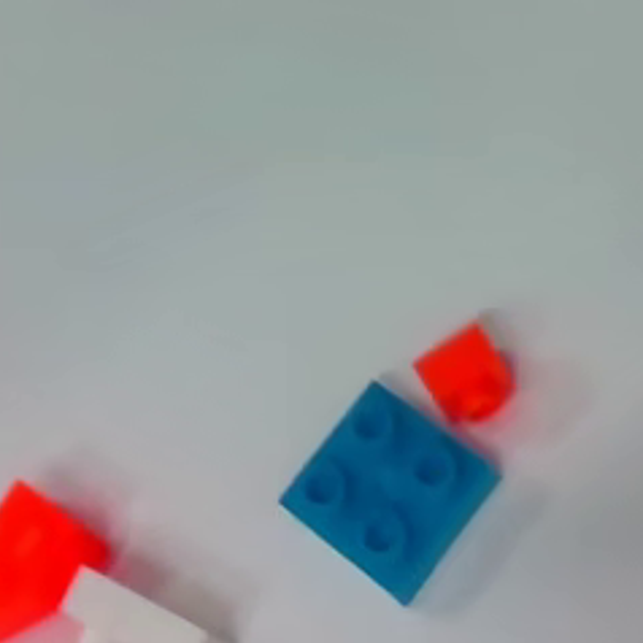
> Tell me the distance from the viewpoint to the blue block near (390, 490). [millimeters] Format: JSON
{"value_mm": 320}
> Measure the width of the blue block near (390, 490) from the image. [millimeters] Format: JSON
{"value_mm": 33}
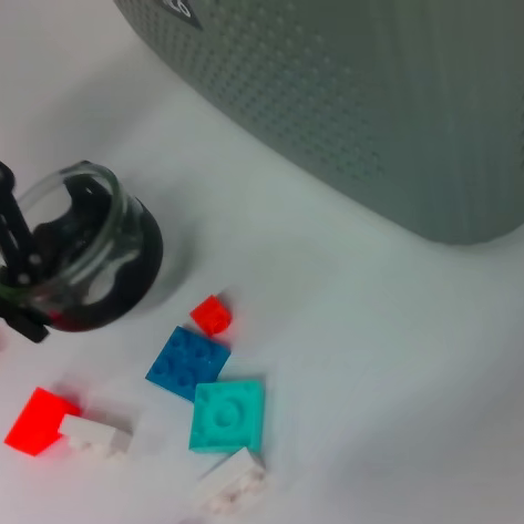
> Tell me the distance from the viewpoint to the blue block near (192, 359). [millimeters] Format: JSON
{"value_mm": 334}
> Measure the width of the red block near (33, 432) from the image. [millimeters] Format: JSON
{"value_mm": 23}
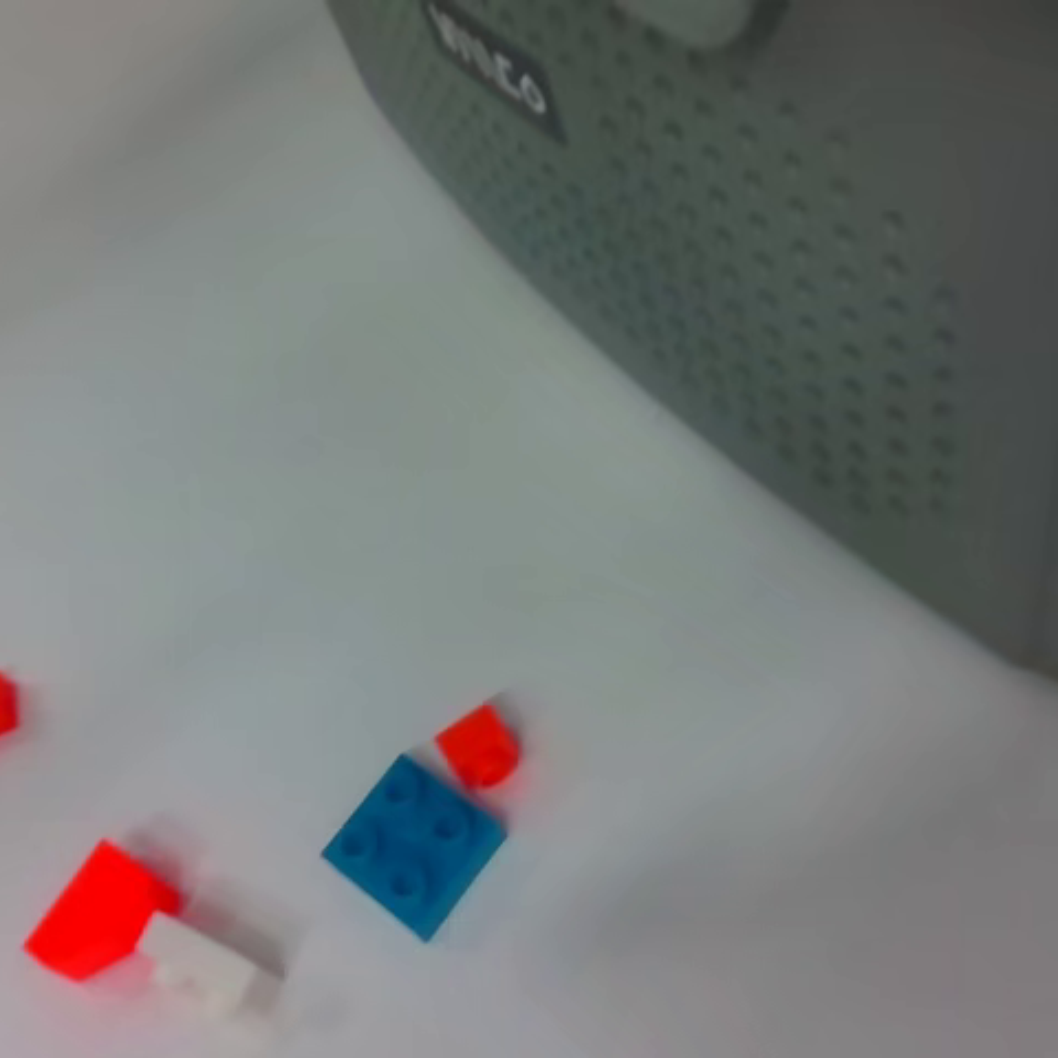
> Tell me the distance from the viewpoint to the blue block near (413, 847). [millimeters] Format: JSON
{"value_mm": 309}
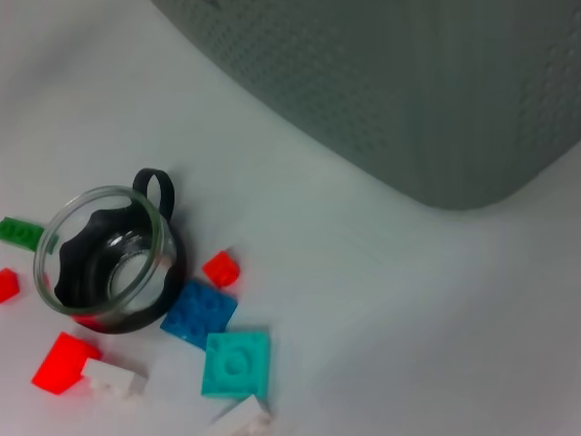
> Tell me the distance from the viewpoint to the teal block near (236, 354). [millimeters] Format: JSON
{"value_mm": 324}
